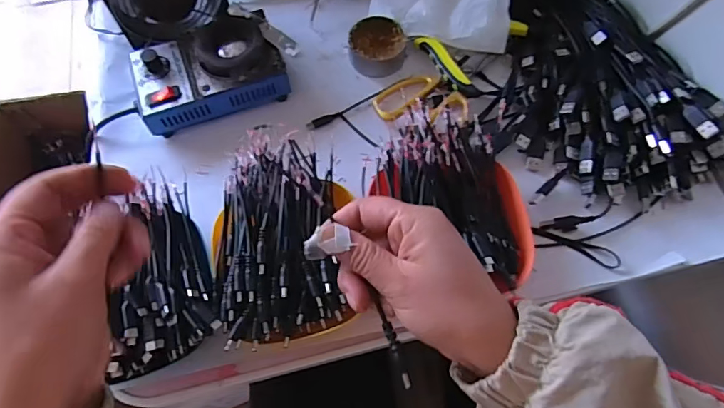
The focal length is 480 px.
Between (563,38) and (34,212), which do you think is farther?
(563,38)

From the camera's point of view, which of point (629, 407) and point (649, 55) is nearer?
point (629, 407)

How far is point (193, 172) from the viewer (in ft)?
1.577

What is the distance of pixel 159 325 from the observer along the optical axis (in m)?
0.383

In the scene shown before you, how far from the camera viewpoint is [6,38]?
1.265m

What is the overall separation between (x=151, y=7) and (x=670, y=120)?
528mm

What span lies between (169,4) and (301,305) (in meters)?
0.360

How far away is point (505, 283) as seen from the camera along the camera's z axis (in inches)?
15.61

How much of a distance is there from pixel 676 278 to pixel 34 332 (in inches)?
24.65

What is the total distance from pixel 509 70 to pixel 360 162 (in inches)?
7.66

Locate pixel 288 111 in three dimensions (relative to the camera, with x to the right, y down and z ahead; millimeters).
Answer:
(-79, -99, 520)

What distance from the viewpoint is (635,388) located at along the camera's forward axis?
0.251 metres

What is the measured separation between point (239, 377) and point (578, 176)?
1.176 feet

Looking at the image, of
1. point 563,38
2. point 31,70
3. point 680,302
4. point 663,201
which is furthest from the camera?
point 31,70

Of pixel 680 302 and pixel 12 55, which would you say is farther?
pixel 12 55

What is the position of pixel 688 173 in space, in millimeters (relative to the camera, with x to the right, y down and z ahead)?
(307, -28, 456)

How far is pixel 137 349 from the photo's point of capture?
1.217 feet

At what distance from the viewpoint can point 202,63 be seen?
0.482 metres

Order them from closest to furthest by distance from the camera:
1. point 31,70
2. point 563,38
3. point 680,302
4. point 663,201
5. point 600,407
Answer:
point 600,407 → point 663,201 → point 563,38 → point 680,302 → point 31,70

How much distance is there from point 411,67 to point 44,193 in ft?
1.259

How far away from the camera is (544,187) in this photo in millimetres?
456

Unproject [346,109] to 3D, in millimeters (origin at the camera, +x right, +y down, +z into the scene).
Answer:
(-16, -101, 517)

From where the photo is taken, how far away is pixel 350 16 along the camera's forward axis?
568 mm
